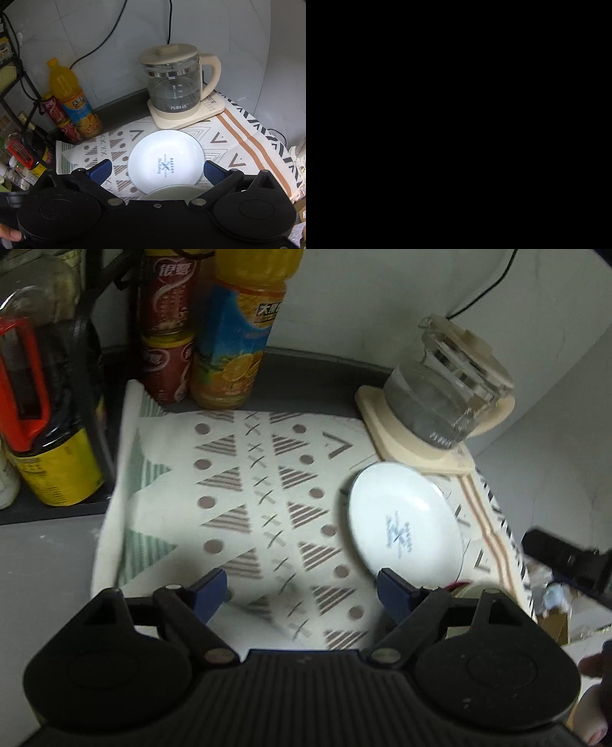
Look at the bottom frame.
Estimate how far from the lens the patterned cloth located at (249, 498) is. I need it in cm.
29.1 centimetres
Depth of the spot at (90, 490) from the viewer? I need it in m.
0.202 metres
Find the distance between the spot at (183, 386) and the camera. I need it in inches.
12.0 inches
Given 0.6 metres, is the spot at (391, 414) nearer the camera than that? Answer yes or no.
yes
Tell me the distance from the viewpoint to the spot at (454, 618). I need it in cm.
8.7 centimetres
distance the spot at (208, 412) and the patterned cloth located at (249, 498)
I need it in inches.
4.8 inches
